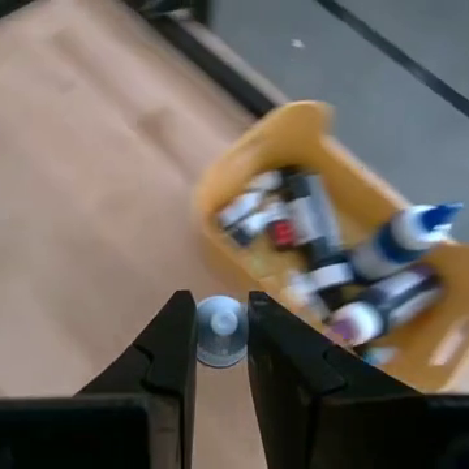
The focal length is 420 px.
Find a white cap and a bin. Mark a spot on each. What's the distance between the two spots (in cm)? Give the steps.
White cap: at (356, 325), depth ≈ 29.3 cm
Bin: at (438, 340), depth ≈ 28.7 cm
Gap in the image plane ≈ 5.5 cm
Depth gap = 29.3 - 28.7 = 0.6 cm
Straight-line distance = sqrt(gap in the image plane^2 + depth gap^2) = sqrt(5.5^2 + 0.6^2) = 5.5 cm
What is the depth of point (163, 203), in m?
0.370
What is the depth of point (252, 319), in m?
0.089
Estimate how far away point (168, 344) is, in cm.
7.4
